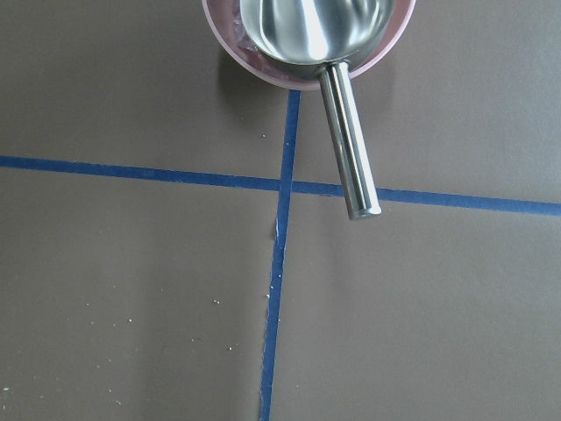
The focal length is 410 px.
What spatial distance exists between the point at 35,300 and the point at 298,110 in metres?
0.285

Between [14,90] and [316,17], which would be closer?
[316,17]

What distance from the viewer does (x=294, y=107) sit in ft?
1.138

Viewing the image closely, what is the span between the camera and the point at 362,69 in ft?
0.904

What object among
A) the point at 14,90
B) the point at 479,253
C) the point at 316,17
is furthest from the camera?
the point at 14,90

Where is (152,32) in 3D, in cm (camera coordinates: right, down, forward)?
(-11.3, -15.4, 35.4)

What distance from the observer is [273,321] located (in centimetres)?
34.7

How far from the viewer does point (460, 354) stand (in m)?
0.338

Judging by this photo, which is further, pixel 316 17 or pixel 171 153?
pixel 171 153

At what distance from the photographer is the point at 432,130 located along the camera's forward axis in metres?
0.340

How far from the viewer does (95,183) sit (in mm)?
356

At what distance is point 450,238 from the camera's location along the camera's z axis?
33.9cm

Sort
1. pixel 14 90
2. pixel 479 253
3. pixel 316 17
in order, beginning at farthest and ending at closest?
pixel 14 90 > pixel 479 253 > pixel 316 17

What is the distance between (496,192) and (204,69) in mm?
268

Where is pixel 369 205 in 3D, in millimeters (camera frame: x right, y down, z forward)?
(49, -2, 228)

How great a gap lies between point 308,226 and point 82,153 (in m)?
0.208

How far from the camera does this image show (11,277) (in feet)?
1.179

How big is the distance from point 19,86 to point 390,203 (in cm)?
34.2

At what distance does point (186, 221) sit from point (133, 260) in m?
0.057

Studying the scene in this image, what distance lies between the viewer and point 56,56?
0.358m

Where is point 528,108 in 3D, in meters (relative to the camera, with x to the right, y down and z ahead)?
(0.205, -0.084, 0.336)

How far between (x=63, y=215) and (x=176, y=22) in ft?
0.643
